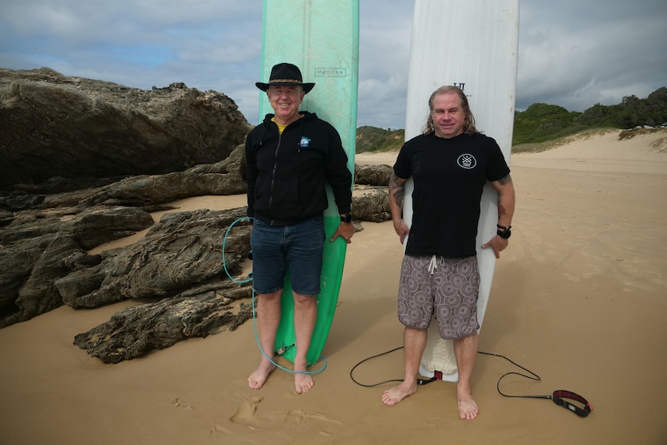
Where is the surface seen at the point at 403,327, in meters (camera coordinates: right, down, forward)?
(0.62, 0.92, 3.47)

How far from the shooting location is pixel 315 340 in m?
2.97

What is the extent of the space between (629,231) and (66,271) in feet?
23.9

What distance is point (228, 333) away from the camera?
10.8ft

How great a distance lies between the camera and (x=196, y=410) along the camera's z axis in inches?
94.0

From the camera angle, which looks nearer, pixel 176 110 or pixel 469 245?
pixel 469 245

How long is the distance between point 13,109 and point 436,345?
6469 millimetres

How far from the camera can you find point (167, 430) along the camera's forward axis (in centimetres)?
223

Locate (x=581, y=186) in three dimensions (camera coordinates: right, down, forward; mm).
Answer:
(6326, -927, 10091)

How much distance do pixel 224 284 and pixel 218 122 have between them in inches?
172

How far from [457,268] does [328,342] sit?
1431mm

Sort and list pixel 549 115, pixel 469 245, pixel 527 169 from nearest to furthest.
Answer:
1. pixel 469 245
2. pixel 527 169
3. pixel 549 115

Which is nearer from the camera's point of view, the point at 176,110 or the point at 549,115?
the point at 176,110

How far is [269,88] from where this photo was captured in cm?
249

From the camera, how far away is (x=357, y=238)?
5.60 m

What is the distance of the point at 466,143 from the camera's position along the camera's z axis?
2192mm

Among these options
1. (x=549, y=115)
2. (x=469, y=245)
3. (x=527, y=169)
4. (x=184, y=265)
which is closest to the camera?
(x=469, y=245)

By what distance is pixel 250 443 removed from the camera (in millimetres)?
2127

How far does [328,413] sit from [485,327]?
1.68 metres

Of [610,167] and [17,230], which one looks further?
[610,167]

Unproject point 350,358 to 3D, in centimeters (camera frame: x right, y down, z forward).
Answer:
(13, 103, 298)

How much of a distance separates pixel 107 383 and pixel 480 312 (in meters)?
2.64

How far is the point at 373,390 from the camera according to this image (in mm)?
2576
